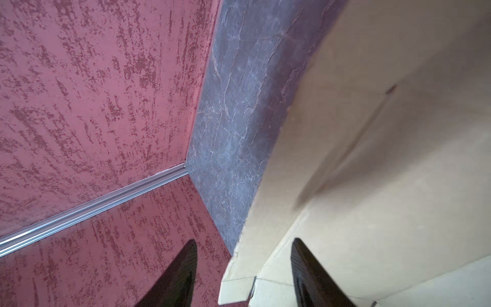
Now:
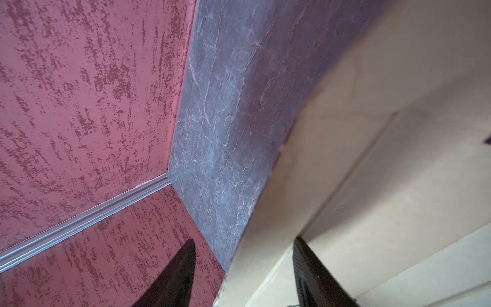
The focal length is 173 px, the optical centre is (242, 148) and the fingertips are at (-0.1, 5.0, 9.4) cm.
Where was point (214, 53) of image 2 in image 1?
[237, 43]
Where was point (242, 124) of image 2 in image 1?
[261, 117]
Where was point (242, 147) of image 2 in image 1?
[260, 140]
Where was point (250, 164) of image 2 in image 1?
[267, 158]
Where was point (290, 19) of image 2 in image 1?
[320, 5]
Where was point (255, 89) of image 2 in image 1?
[277, 80]
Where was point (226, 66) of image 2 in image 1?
[248, 57]
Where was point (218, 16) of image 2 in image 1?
[243, 5]
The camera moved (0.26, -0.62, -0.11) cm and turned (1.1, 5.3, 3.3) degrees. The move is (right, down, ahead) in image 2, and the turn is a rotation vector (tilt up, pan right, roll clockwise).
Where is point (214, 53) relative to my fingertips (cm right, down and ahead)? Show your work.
Same point in image 1: (237, 43)
Lens distortion: small
With the camera's turn undone = (237, 43) rotated by (-1.1, -5.3, -3.3) degrees = (215, 48)
Parallax in y = 48 - 53 = -5 px, too small to triangulate
Estimated depth ≈ 26.6 cm
Right of the camera ≈ -4.3 cm
Down from the camera ≈ -13.8 cm
Offset = (right, down, depth) - fingertips = (-4.3, -13.8, 26.6) - (-0.1, 5.0, 9.4) = (-4.2, -18.8, 17.2) cm
If I closed now, would that point be between the fingertips? no
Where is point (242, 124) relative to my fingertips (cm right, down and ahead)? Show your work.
Same point in image 1: (261, 117)
Lens distortion: small
With the camera's turn undone = (261, 117) rotated by (-1.1, -5.3, -3.3) degrees = (243, 120)
Parallax in y = 120 - 124 = -4 px, too small to triangulate
Estimated depth ≈ 27.7 cm
Right of the camera ≈ -0.1 cm
Down from the camera ≈ -3.6 cm
Offset = (right, down, depth) - fingertips = (-0.1, -3.6, 27.7) - (-0.1, 5.0, 9.4) = (0.0, -8.6, 18.3) cm
If I closed now, would that point be between the fingertips? no
